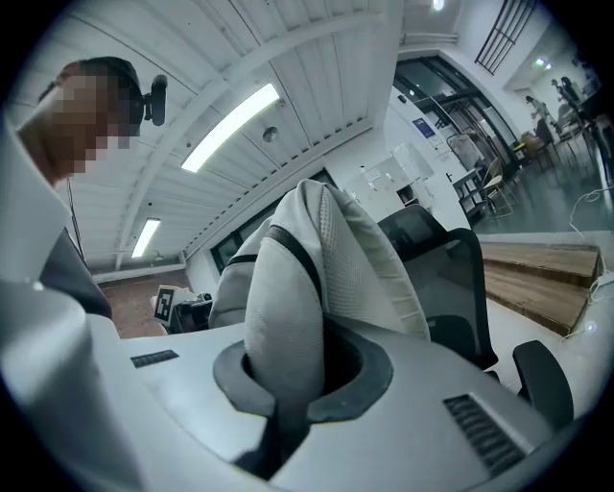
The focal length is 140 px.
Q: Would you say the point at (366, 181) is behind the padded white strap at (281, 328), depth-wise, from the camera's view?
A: yes
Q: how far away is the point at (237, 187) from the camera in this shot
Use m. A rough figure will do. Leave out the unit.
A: 2.5
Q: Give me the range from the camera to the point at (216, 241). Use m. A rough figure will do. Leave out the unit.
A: 3.4
